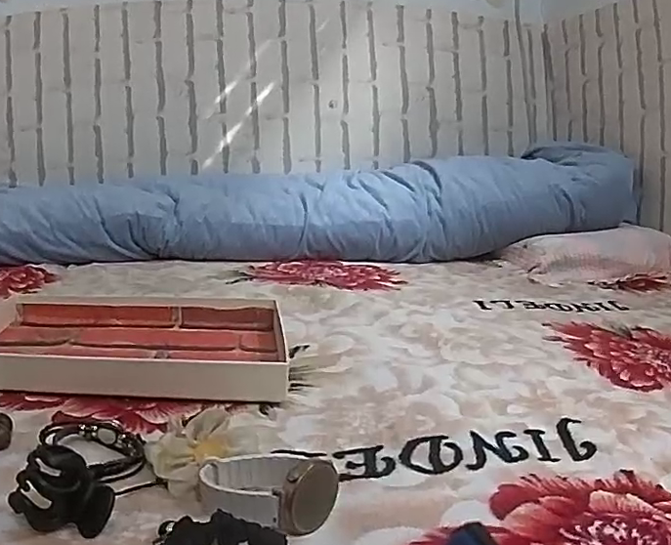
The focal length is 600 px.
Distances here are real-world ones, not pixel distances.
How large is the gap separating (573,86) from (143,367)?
1490 mm

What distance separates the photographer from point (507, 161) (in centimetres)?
129.7

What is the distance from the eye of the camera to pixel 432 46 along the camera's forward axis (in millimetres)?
1598

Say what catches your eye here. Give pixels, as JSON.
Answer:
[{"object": "black cord bracelet", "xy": [94, 440]}]

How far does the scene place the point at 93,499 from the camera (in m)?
0.284

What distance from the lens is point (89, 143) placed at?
4.795ft

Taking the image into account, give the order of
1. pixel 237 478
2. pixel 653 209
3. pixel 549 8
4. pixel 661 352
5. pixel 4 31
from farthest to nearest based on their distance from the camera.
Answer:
pixel 549 8 → pixel 4 31 → pixel 653 209 → pixel 661 352 → pixel 237 478

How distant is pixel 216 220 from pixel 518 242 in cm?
60.5

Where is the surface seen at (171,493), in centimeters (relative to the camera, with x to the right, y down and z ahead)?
(-9.6, 13.2, 33.4)

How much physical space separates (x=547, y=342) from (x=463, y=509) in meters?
0.412

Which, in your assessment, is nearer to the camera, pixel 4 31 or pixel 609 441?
pixel 609 441

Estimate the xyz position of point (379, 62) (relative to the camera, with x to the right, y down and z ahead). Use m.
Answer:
(0.139, -0.569, 1.580)

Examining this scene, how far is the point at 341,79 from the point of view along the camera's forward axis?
5.143ft

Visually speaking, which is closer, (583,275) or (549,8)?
(583,275)

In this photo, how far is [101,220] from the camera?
108.9 centimetres

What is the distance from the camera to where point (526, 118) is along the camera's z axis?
168.7 centimetres

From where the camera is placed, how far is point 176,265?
108.4cm

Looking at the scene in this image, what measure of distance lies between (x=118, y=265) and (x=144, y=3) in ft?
2.613
